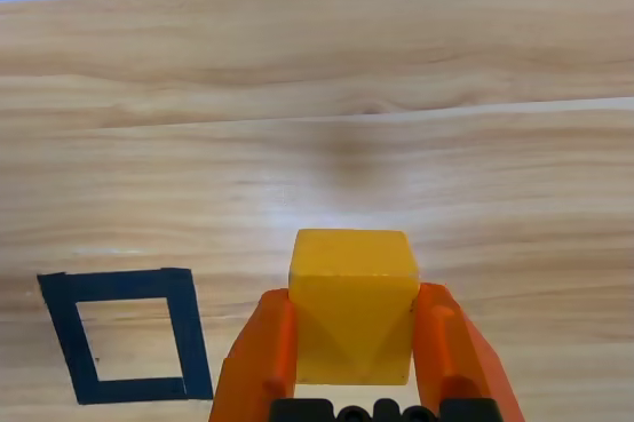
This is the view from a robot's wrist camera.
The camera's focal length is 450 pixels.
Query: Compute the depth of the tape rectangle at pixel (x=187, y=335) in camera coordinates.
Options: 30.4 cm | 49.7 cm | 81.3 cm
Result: 30.4 cm
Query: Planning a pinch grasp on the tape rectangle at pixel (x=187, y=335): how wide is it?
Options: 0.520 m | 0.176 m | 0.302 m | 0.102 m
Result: 0.102 m
